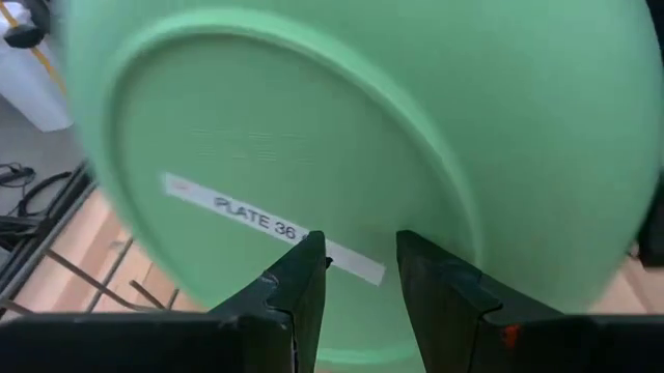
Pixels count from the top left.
Question: Guess how far the point at [424, 221] is from the lens. Answer in centimetres.
Answer: Approx. 9.6 cm

Question: Pick the nearer of the point at [285, 216] and the point at [29, 173].
Answer: The point at [285, 216]

Question: How far off is the point at [191, 181] from whoever took this picture (centimetres)?
Answer: Approx. 12.8 cm

Question: distance camera the point at [391, 171]
Answer in centimetres.
Answer: Approx. 9.2 cm

Question: The point at [520, 294] is how far from the camera (centimetres)?
Answer: Approx. 6.6 cm

